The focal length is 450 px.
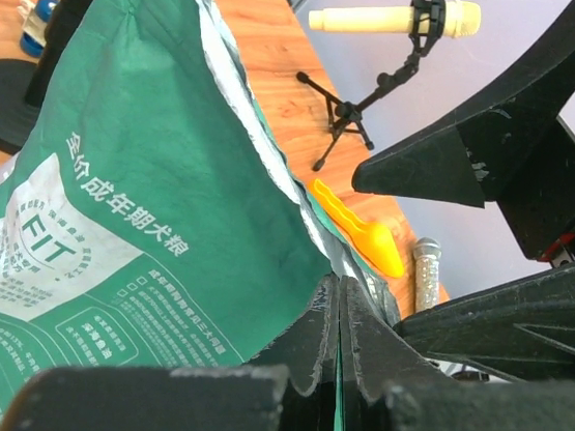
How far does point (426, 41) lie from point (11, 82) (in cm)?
48.6

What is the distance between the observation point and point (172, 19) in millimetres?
141

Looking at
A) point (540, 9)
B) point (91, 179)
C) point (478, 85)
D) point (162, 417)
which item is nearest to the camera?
point (162, 417)

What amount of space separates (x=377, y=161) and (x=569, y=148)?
80 mm

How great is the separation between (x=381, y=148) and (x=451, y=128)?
0.725 m

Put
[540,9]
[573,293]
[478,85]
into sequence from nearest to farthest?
[573,293] → [540,9] → [478,85]

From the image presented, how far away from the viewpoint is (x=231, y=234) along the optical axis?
0.561 ft

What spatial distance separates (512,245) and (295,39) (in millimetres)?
556

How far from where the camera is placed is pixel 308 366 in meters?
0.076

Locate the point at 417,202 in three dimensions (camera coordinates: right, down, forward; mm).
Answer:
(257, -26, 865)

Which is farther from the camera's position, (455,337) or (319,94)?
(319,94)

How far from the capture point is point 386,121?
86.6 cm

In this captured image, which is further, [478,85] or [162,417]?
[478,85]

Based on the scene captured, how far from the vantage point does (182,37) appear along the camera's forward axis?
14.2cm

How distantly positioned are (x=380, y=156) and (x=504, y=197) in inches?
2.84

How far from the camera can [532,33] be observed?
2.216ft

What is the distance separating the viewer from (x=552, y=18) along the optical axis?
0.653 meters

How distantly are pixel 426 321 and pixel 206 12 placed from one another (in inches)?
4.36

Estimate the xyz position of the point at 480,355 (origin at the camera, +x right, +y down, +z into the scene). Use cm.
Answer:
(6.4, 4.7, 14.0)

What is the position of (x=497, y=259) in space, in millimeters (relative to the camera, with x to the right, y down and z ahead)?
(393, 82, 793)

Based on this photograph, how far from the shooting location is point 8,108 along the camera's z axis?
459mm

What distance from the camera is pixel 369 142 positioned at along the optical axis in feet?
2.798
